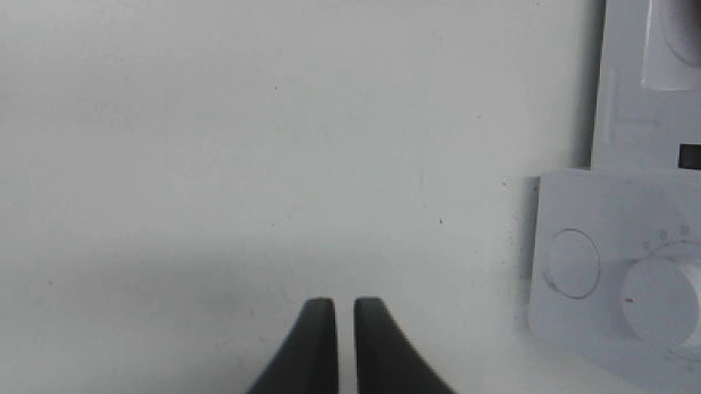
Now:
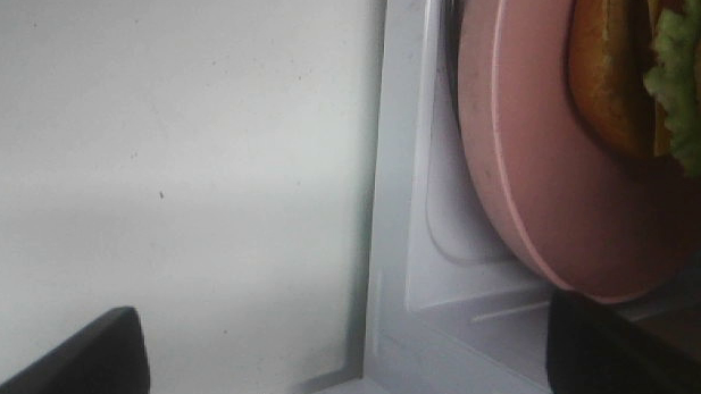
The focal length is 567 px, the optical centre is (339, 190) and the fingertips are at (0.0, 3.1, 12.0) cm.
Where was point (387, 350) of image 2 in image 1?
[620, 132]
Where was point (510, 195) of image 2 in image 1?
out of view
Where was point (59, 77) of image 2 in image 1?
out of view
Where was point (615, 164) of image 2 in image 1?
out of view
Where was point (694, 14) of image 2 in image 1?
out of view
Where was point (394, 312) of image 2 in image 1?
[629, 96]
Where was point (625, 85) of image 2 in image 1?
out of view
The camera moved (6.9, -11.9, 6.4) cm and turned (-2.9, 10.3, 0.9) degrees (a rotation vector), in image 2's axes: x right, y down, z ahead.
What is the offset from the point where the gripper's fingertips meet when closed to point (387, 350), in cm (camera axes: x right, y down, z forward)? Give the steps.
In image 1: (620, 132)
Lens distortion: small
Without the rotation = (620, 132) rotated by (2.9, -10.3, -0.9) degrees = (502, 104)
Shift in y = 104 - 350 = -246 px
Pixels from centre = 104 - 190 = -86 px
Depth = (focal length * move down - pixels from centre * move ahead) / shift = (567 * (-11.9) - (-86) * 6.4) / (-246) = (-6747.3 - (-550.4)) / (-246) = -6196.9 / (-246) = 25.2 cm
Right of the camera = (x - centre x) * depth / focal length = (387 - 339) * 25.2 / 567 = 2.1 cm
Down from the camera = (y - centre y) * depth / focal length = (350 - 190) * 25.2 / 567 = 7.1 cm
Offset = (right, down, depth) - fingertips = (2.1, 7.1, 25.2) - (0.0, 3.1, 12.0) = (2.1, 4.0, 13.2) cm
Between the fingers? no
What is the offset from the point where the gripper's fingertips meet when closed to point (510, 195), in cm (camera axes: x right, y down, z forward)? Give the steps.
In image 1: out of view, so can't triangulate
Estimated depth ≈ 20.6 cm
Right of the camera = (x - centre x) * depth / focal length = (510 - 339) * 20.6 / 567 = 6.2 cm
Down from the camera = (y - centre y) * depth / focal length = (195 - 190) * 20.6 / 567 = 0.2 cm
Offset = (right, down, depth) - fingertips = (6.2, 0.2, 20.6) - (0.0, 3.1, 12.0) = (6.2, -2.9, 8.6) cm
Between the fingers? no
